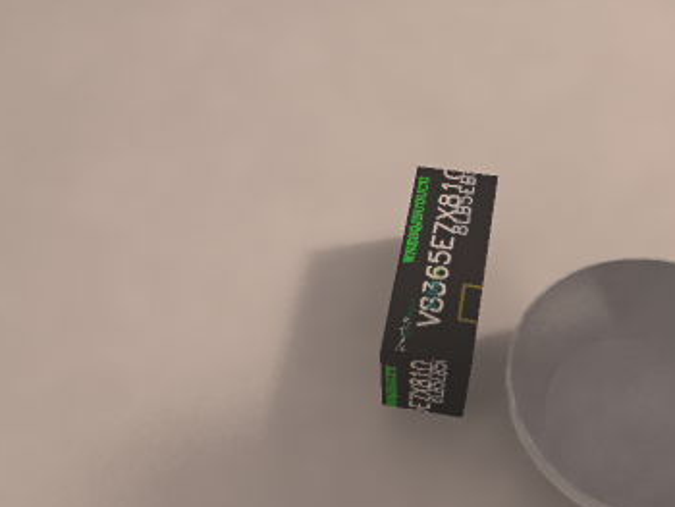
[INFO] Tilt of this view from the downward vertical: 35 degrees
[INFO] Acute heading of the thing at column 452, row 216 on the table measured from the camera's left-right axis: 78 degrees
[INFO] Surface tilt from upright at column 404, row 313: 90 degrees
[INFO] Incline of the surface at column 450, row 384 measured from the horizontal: 90 degrees
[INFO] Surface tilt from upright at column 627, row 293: 29 degrees
